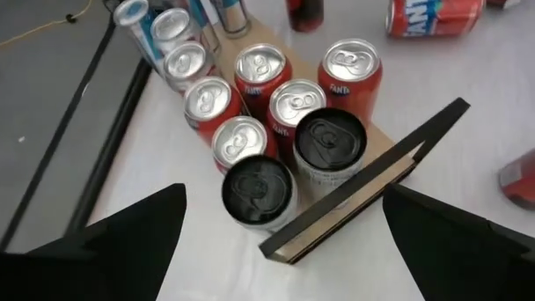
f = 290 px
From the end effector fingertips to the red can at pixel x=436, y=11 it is 17.7 inches.
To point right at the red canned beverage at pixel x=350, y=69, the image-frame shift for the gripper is up.
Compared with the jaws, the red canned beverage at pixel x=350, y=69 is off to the right.
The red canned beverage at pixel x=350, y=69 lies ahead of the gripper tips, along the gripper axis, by 7.3 inches.
